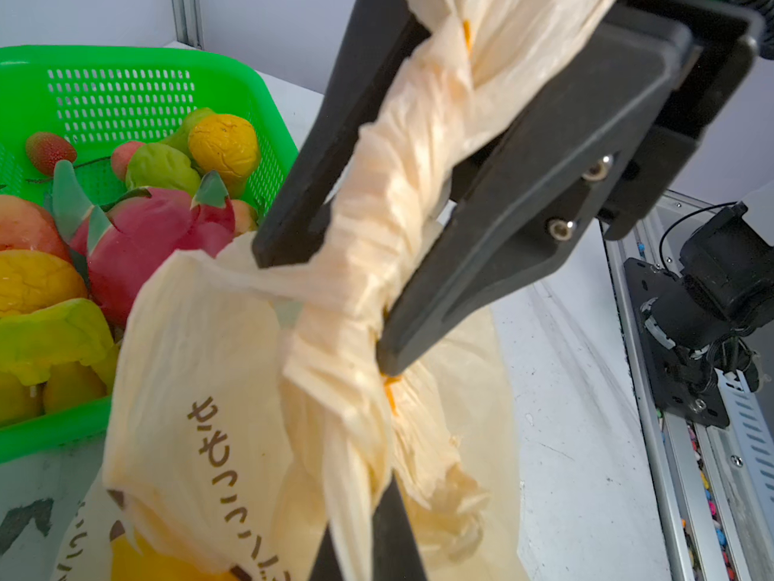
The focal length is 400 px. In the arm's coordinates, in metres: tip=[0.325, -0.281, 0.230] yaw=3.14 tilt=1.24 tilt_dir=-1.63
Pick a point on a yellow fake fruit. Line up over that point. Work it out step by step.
Yellow fake fruit: at (16, 281)
Where the gripper would land: (368, 495)
Error right in the picture ~ -0.173 m
Error up in the picture ~ 0.114 m
Picture right, in the arm's axes = (cos(yaw), sin(yaw)) = (cos(3.14), sin(3.14)) = (-1.000, 0.002)
Picture up, in the arm's axes = (-sin(yaw), cos(yaw)) = (-0.002, -1.000)
Move = error right * picture right + error up * picture up = -0.173 * (-1.000, 0.002) + 0.114 * (-0.002, -1.000) = (0.173, -0.114) m
New position = tip + move = (0.325, -0.281) + (0.173, -0.114) = (0.498, -0.395) m
Distance to move = sqrt(0.173**2 + (-0.114)**2) = 0.207 m
Lined up already (within 0.02 m)? 0.207 >= 0.02, so no
